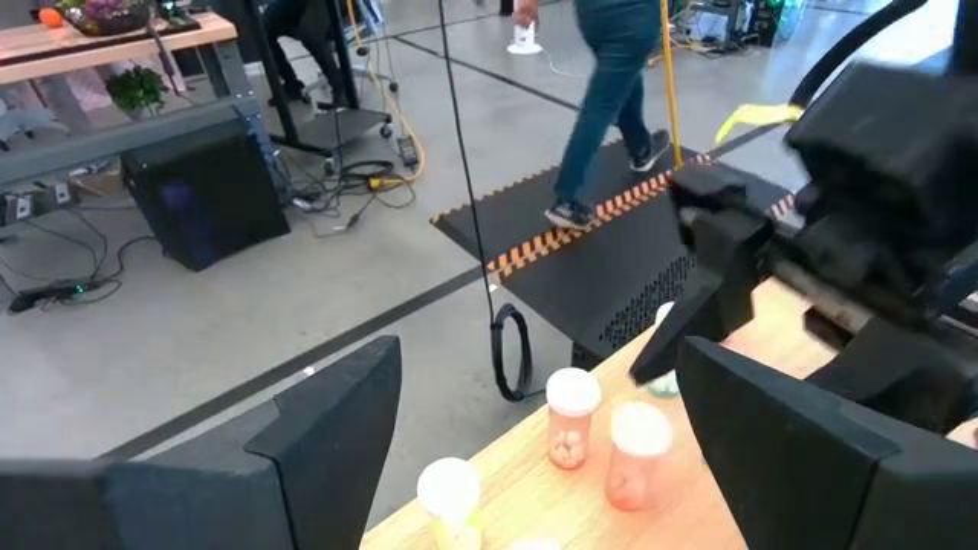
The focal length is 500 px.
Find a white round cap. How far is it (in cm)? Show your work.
Position in the image: (572, 382)
Edges: (546, 391), (599, 391)
Size in pixels = 599 − 546 = 53 px
Actual size ≈ 2.7 cm
Depth = focal length × actual size ÷ size in pixels = 500 × 2.7 ÷ 53 = 25.5 cm
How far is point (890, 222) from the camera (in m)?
0.17
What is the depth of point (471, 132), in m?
3.04
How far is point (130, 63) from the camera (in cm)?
195.3
